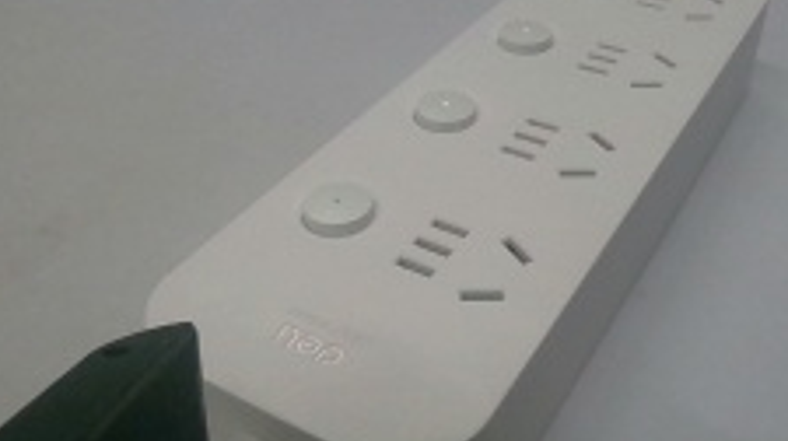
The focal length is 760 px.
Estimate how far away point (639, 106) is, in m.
0.18
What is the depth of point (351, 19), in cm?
28.2
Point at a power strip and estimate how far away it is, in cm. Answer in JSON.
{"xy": [397, 302], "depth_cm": 13.3}
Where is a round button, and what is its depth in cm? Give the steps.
Pixel: (337, 211)
Edge pixels: (302, 210), (372, 210)
Apparent size = 372 - 302 = 70 px
Real size ≈ 1.4 cm
Distance = focal length * real size / apparent size = 760 * 1.4 / 70 = 15.2 cm
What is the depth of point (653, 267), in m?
0.19
